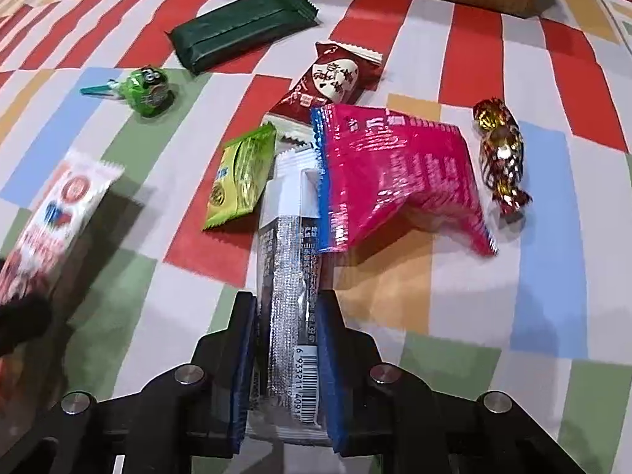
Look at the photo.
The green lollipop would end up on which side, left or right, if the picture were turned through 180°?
Right
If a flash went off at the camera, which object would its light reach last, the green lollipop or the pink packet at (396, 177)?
The green lollipop
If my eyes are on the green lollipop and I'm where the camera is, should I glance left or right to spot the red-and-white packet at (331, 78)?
Right
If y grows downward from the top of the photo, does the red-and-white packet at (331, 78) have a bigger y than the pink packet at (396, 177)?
No
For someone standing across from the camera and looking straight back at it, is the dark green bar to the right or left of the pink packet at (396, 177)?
Right
